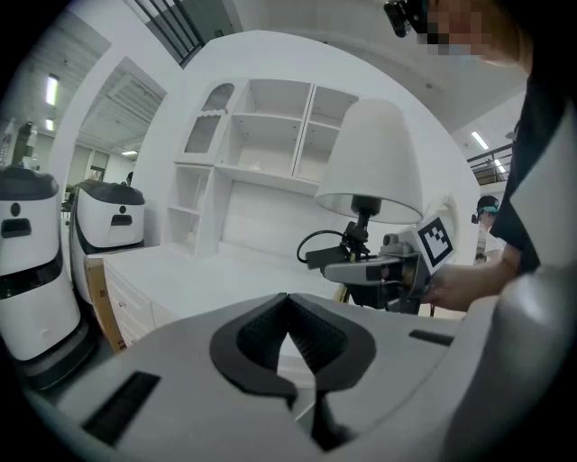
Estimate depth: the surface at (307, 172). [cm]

I'd estimate 84 cm.

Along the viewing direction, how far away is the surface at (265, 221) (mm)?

I'd estimate 866 mm.

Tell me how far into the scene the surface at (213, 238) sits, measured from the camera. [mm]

Around 767 mm.

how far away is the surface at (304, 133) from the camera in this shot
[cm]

58 cm.

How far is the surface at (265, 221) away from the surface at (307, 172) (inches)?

Roughly 16 in.

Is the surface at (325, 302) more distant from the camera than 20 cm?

No

